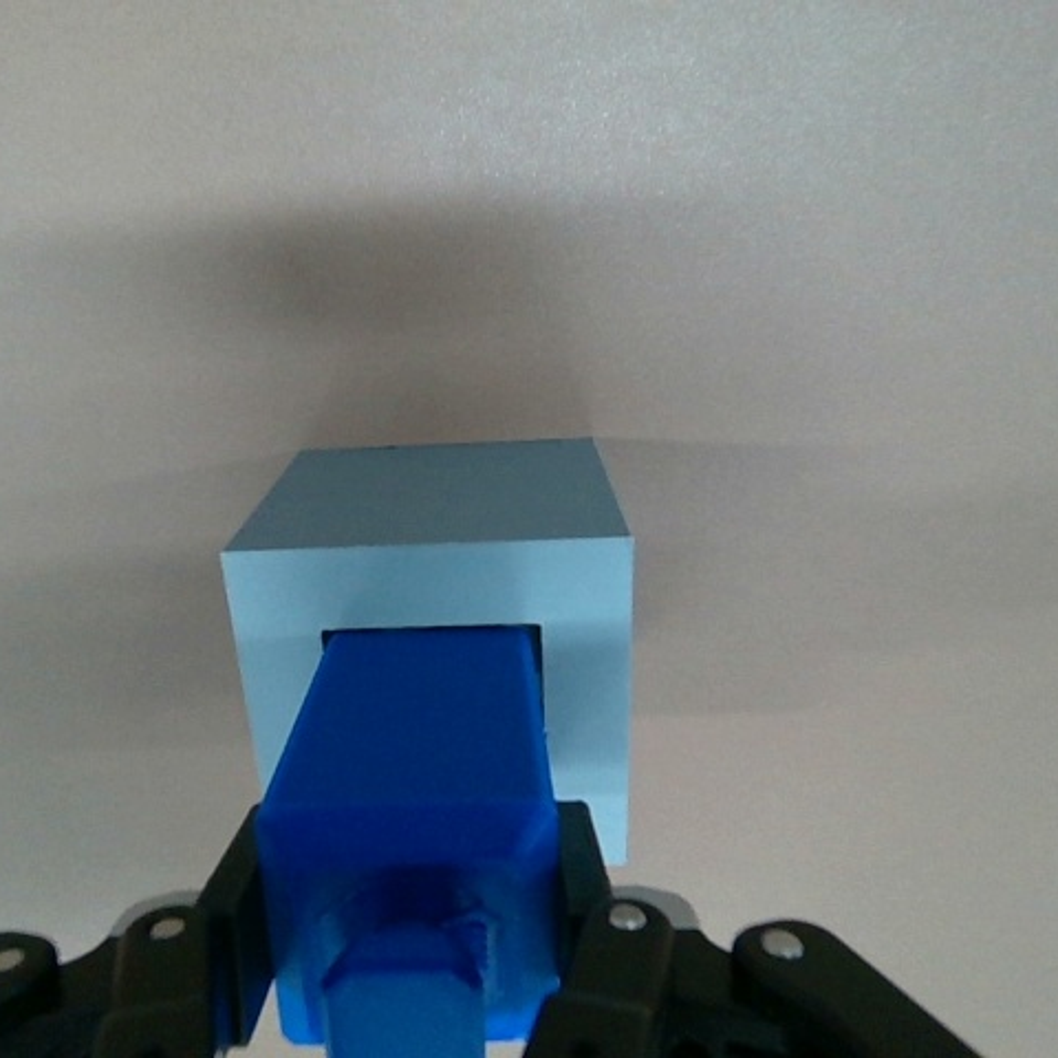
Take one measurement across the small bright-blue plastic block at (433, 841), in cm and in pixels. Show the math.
Real size ≈ 4.6 cm
Endpoints: (259, 846), (556, 839)
Apparent size = √((556 - 259)² + (846 - 839)²) = 297 px
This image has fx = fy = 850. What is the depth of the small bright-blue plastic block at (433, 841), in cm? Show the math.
Depth = focal length · real size / apparent size = 850 · 4.6 / 297 = 13.2 cm
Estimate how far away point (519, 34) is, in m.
0.22
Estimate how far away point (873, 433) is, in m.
0.25
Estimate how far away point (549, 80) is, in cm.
22.1
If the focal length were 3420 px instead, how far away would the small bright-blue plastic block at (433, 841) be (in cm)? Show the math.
Depth = focal length · real size / apparent size = 3420 · 4.6 / 297 = 53.0 cm
